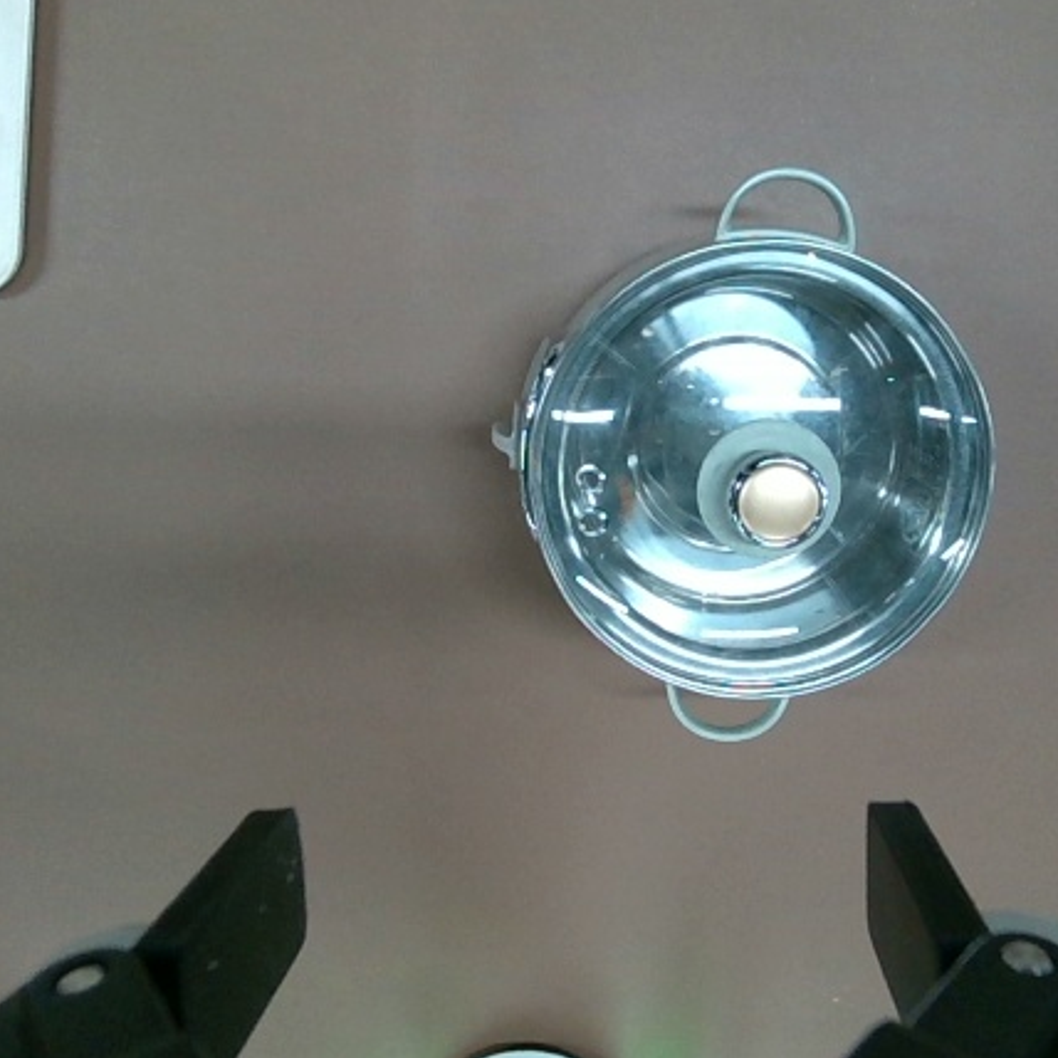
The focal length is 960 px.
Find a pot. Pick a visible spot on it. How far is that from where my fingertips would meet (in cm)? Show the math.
Where the fingertips would meet: pixel (585, 821), depth: about 16.4 cm
Pot: pixel (750, 443), depth: about 45.5 cm
Forward = object depth - fingertip depth = 45.5 - 16.4 = 29.1 cm
Right of the fingertips: about 5.9 cm
Down from the fingertips: about -7.4 cm
Distance = sqrt(forward^2 + right^2 + down^2) = sqrt(29.1^2 + 5.9^2 + (-7.4)^2) = 30.6 cm
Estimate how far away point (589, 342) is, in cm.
48.5
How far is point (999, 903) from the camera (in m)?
0.698
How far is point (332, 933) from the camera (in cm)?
67.9
